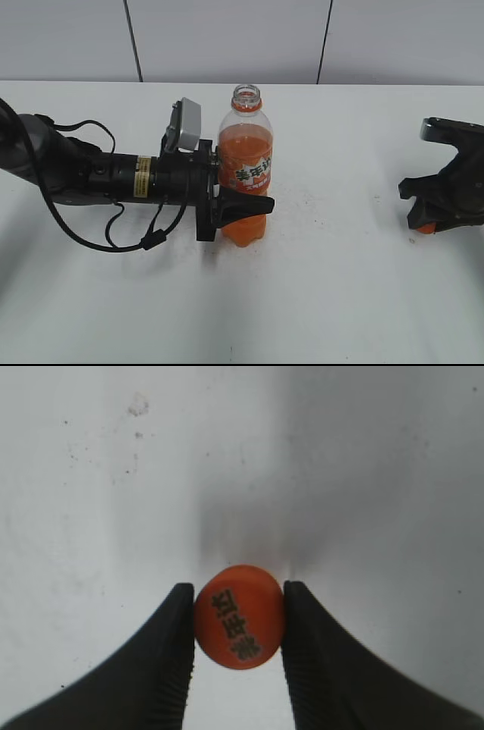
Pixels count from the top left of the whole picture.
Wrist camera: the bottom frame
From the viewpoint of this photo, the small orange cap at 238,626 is 4.2 in away.
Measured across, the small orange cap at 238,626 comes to 1.0 in.
